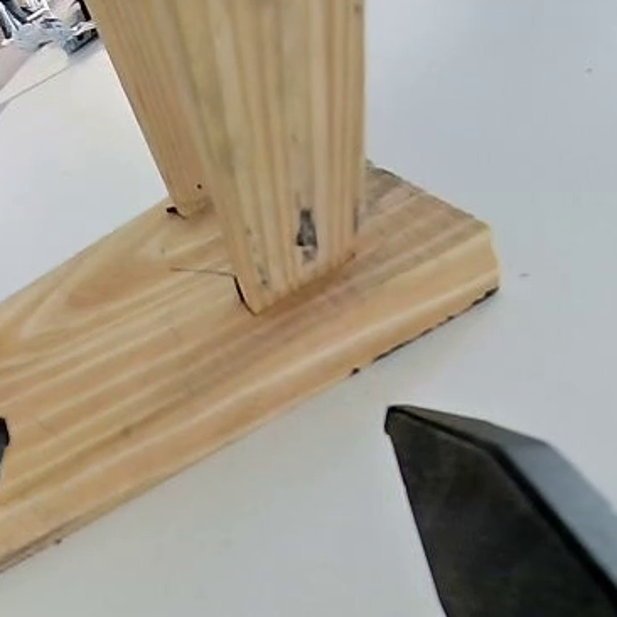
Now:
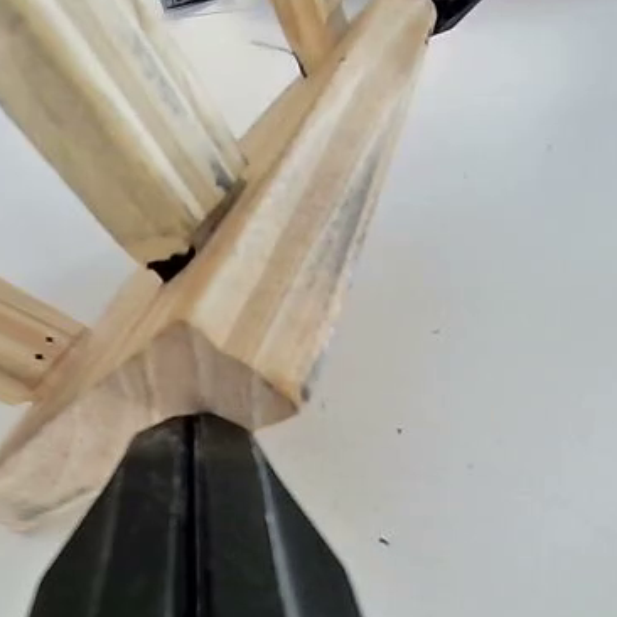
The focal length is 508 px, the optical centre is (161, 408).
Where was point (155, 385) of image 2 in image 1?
moved
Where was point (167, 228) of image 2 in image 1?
moved
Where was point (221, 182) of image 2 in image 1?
moved
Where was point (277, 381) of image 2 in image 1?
moved
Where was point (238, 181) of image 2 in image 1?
moved
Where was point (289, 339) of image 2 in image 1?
moved
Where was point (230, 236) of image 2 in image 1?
moved
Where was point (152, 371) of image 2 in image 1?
moved
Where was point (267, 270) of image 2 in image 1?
moved
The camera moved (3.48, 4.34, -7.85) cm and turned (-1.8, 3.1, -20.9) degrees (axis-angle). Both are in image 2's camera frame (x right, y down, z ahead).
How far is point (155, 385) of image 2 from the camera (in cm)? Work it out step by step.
In image 1: it moved, so can't triangulate
Depth by eye: about 9.2 cm
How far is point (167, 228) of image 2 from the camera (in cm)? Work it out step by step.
In image 1: it moved, so can't triangulate
Depth by eye: about 9.8 cm
